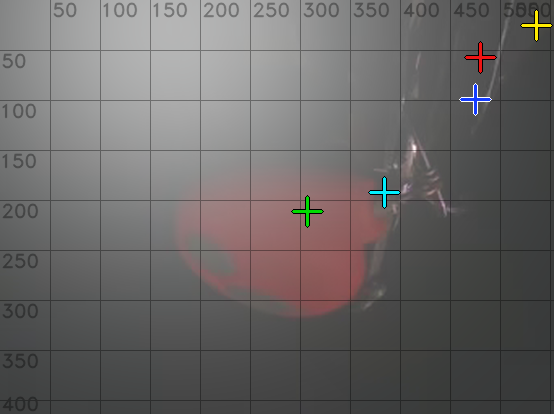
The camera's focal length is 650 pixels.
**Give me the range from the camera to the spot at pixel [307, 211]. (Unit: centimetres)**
Somewhere near 11.5 cm.

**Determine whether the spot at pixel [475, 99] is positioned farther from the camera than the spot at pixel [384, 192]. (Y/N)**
N.

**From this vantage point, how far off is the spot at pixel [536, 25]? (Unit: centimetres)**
Approximately 7.4 cm.

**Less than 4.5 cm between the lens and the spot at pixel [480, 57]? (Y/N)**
N.

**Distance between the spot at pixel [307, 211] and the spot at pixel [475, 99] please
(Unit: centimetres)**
Around 4.1 cm, point to point.

